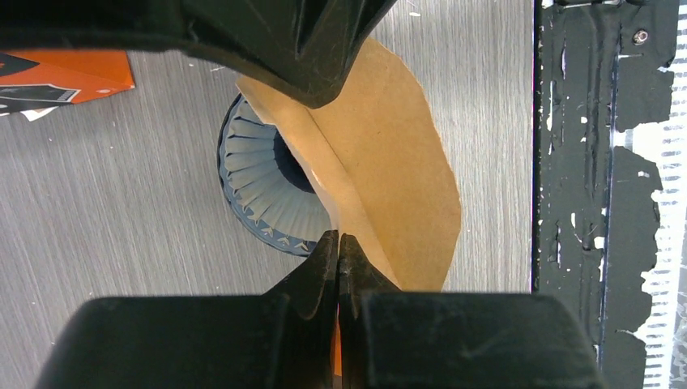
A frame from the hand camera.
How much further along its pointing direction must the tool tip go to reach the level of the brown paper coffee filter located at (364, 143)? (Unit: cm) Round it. 2 cm
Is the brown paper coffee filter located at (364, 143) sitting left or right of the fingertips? right
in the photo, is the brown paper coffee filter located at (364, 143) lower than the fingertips no
